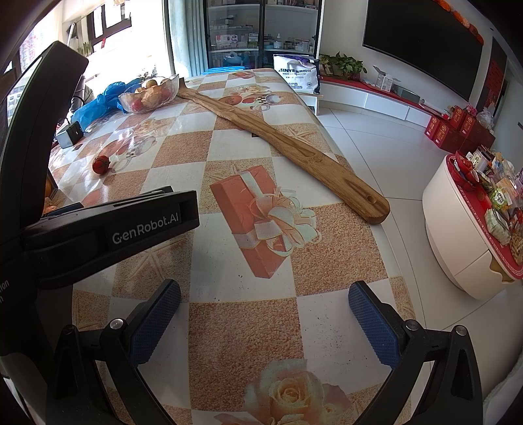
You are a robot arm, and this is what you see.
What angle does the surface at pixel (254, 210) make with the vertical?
89°.
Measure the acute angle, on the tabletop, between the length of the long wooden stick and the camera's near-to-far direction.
36°.
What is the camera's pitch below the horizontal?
52°.
